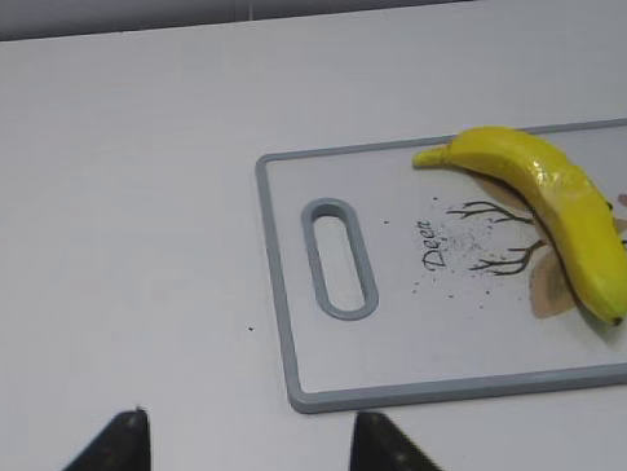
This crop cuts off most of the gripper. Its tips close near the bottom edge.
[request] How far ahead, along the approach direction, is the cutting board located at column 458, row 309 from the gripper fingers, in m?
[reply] 0.271 meters
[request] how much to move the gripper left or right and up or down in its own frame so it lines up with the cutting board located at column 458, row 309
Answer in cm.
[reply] right: 13.5 centimeters / down: 7.9 centimeters
